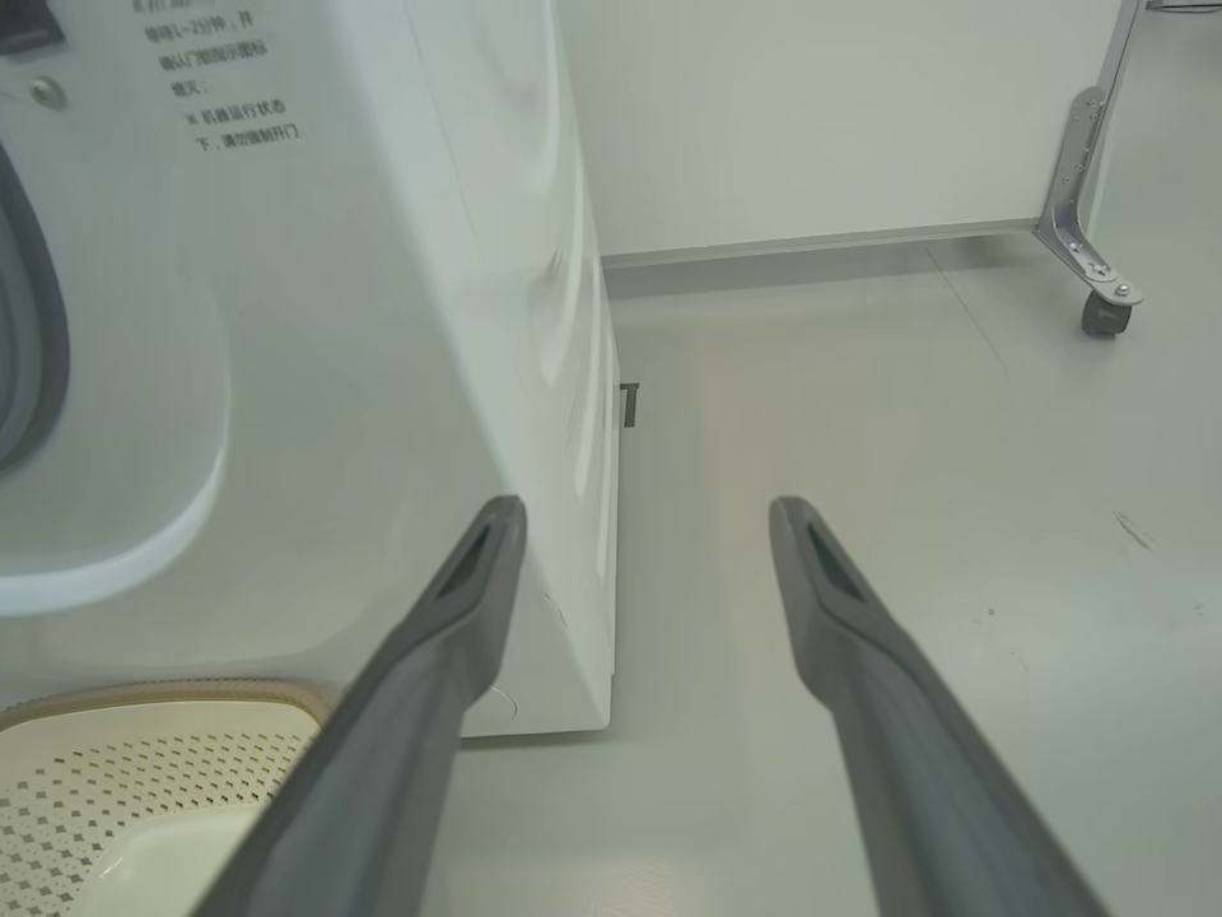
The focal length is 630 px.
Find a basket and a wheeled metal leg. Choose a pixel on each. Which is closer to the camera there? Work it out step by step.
Basket: at (82, 810), depth: about 39.0 cm
Wheeled metal leg: at (1111, 301), depth: about 64.6 cm
Depths: 39.0 < 64.6
Closer: basket
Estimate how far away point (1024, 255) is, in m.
0.812
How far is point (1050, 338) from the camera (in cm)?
68.6
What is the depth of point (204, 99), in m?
0.148
